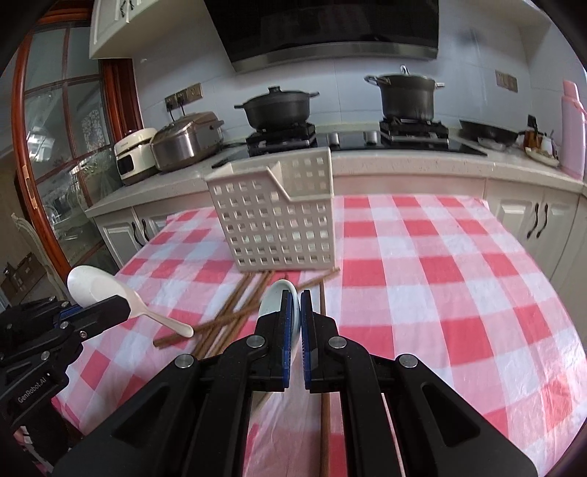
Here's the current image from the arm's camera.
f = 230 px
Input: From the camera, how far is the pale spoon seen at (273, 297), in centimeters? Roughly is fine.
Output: 14 cm
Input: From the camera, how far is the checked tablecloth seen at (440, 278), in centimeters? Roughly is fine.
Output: 25 cm
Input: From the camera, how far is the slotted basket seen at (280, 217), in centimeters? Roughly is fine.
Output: 27 cm
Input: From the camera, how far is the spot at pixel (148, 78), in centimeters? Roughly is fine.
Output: 88 cm
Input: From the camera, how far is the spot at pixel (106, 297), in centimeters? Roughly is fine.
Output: 11 cm
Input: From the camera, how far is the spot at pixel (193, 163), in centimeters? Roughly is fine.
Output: 81 cm
